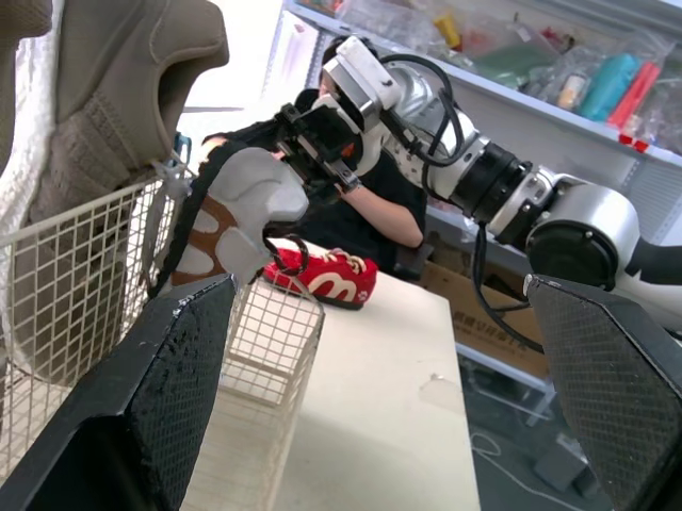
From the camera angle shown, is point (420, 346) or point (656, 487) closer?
point (656, 487)

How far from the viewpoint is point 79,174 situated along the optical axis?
0.737ft

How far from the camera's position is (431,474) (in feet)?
1.247

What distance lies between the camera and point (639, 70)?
1268 millimetres

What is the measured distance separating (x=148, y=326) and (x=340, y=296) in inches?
20.21

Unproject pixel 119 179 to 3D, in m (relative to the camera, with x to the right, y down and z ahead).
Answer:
(-0.126, -0.041, 0.237)

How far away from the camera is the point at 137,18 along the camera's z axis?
214mm

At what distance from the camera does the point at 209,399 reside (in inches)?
3.30

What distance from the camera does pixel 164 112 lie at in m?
0.263

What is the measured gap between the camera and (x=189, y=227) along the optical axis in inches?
9.94

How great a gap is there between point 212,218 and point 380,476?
263 mm

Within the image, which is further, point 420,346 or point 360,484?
point 420,346

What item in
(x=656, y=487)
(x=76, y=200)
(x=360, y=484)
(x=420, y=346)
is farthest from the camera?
(x=420, y=346)

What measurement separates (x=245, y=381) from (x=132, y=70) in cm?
27.0

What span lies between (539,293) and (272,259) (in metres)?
0.182

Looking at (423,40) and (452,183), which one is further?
(423,40)

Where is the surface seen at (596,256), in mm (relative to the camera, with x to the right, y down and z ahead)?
(178, 3, 289)

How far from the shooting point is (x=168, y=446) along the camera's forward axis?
0.066 meters

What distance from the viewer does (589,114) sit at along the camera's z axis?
1330mm

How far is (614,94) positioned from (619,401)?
5.112 feet

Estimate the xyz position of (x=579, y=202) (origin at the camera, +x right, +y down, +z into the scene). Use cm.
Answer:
(17.7, -3.7, 30.9)

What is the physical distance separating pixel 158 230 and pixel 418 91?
0.691 ft

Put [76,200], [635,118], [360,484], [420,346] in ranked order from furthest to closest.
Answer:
[635,118] → [420,346] → [360,484] → [76,200]
